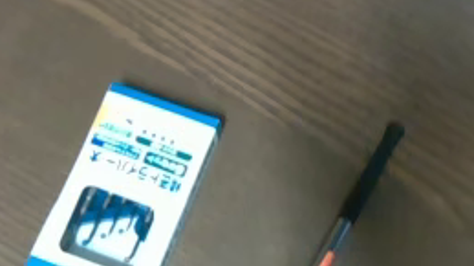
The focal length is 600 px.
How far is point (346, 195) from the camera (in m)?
0.41
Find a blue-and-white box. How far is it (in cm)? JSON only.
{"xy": [105, 243], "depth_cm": 37.7}
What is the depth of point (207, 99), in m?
0.42
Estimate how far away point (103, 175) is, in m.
0.38
